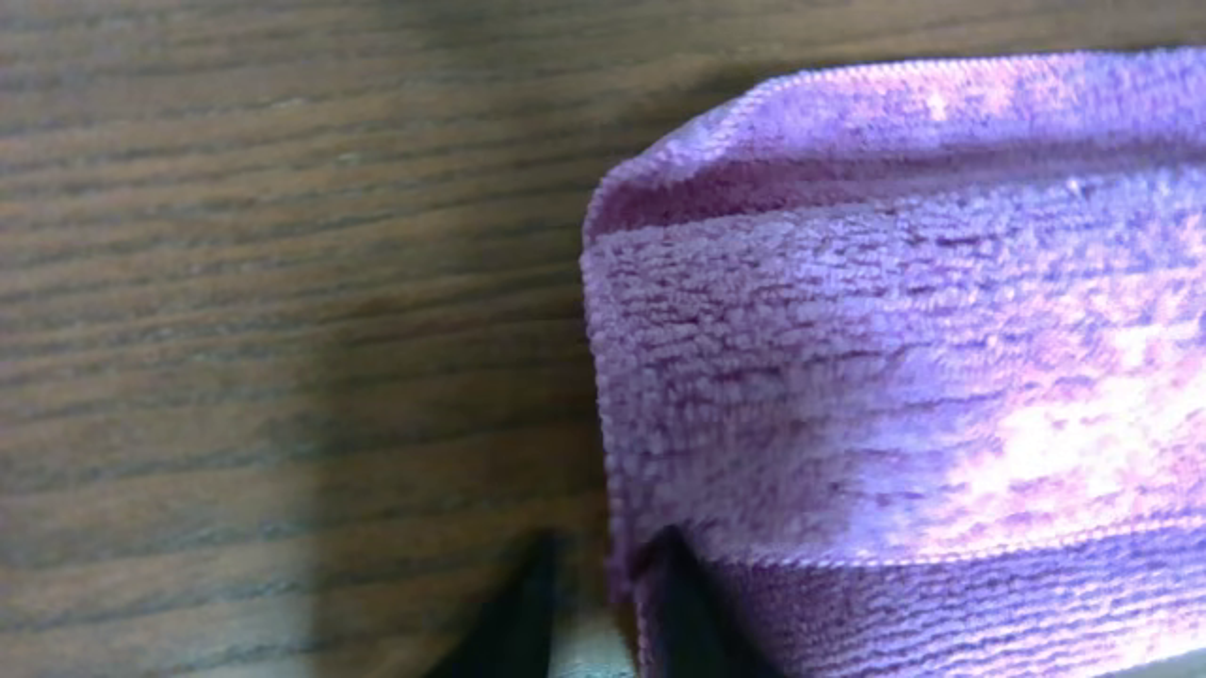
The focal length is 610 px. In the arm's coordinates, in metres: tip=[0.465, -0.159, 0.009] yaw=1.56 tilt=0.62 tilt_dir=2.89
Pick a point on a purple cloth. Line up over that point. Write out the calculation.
Purple cloth: at (894, 260)
Spot straight below the gripper: (587, 538)
Offset right in the picture ≈ 0.050 m
Offset up in the picture ≈ 0.050 m
Picture right, in the arm's axes = (cos(yaw), sin(yaw)) = (cos(1.56), sin(1.56)) = (0.011, 1.000)
Picture up, in the arm's axes = (-sin(yaw), cos(yaw)) = (-1.000, 0.011)
Move = offset right × picture right + offset up × picture up = 0.050 × (0.011, 1.000) + 0.050 × (-1.000, 0.011) = (-0.049, 0.051) m
Goal = tip + move = (0.465, -0.159) + (-0.049, 0.051) = (0.416, -0.108) m
Length of the move = √((-0.049)² + 0.051²) = 0.071 m
Lined up before moving (within 0.02 m)? 0.071 ≥ 0.02, so no
